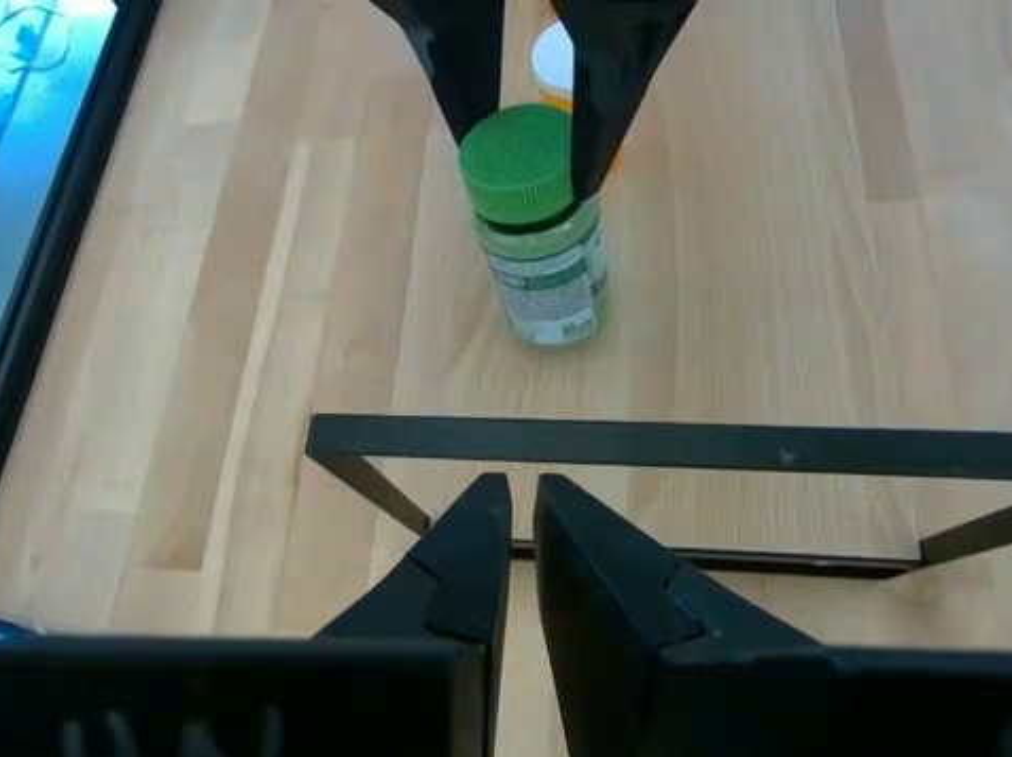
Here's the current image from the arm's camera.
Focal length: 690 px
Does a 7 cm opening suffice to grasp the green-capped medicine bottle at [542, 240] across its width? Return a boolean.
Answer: true
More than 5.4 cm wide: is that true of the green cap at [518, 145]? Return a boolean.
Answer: false
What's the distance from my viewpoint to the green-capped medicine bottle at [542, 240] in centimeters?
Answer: 24.9 cm
